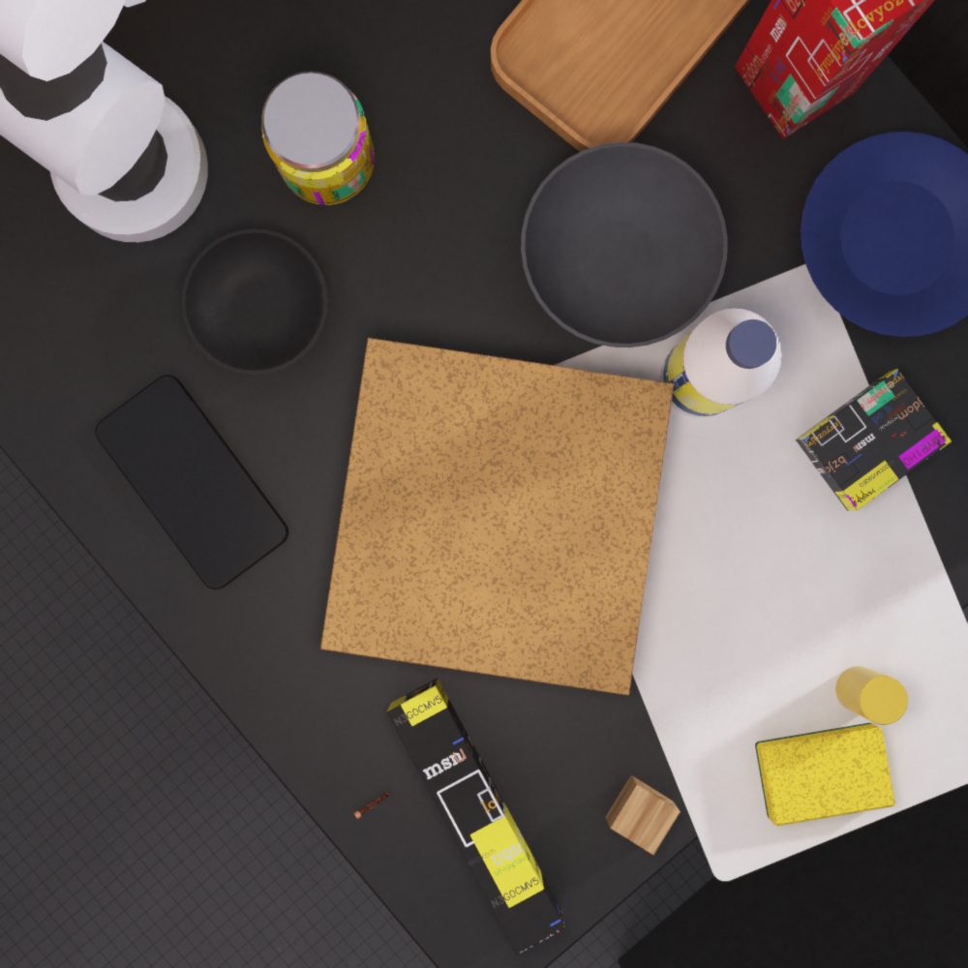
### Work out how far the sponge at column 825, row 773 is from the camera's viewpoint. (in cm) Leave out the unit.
97

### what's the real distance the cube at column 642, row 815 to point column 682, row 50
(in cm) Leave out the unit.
59

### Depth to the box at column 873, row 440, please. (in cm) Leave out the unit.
98

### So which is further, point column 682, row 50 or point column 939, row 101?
point column 939, row 101

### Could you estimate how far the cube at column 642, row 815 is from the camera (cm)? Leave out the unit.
96

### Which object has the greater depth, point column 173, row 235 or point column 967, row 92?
point column 967, row 92

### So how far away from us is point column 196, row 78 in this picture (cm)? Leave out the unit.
101

